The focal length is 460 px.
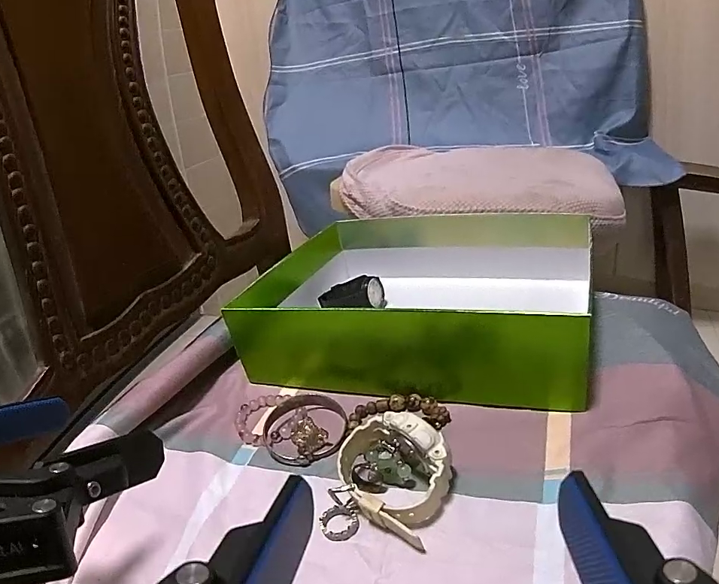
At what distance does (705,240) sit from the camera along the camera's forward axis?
0.980m

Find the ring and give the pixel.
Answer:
[338, 522]

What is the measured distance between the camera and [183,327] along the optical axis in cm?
41.2

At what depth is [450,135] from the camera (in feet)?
3.477

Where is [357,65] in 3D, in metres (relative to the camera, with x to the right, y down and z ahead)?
(-0.026, -0.589, 1.099)

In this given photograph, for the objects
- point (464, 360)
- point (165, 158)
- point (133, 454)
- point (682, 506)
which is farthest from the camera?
point (165, 158)

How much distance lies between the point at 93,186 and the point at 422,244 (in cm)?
32.9

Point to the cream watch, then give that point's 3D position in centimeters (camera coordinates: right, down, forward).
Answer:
[420, 433], at (3.2, 7.5, 23.7)

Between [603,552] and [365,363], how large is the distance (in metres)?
0.253

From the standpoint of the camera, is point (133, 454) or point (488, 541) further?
point (488, 541)

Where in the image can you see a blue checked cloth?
(461, 26)

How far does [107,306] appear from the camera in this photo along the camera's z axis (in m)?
0.334

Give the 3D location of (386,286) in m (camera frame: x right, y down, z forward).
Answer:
(0.030, -0.006, 0.503)

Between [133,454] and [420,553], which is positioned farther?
[420,553]

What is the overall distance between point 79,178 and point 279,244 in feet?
0.804

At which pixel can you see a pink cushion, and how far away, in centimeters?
(483, 184), 54.0 centimeters

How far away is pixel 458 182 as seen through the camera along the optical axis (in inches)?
22.20

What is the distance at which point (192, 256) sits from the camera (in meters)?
0.417

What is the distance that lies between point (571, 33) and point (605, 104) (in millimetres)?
194

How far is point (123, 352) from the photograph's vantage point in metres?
0.339

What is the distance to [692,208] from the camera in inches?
37.81
